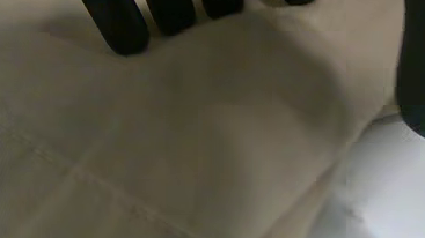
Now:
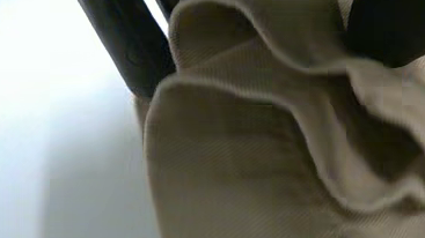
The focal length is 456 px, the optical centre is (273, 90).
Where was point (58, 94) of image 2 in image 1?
out of view
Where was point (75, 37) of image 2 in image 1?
out of view
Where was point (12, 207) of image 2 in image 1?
out of view
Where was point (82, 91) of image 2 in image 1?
out of view
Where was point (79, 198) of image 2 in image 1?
out of view
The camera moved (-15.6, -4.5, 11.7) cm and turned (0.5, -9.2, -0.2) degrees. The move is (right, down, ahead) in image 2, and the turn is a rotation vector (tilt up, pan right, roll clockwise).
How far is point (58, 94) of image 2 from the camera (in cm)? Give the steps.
In image 1: out of view, so can't triangulate
Estimated depth ≈ 29.6 cm
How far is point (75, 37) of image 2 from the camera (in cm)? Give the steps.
In image 1: out of view, so can't triangulate
Estimated depth ≈ 33.9 cm
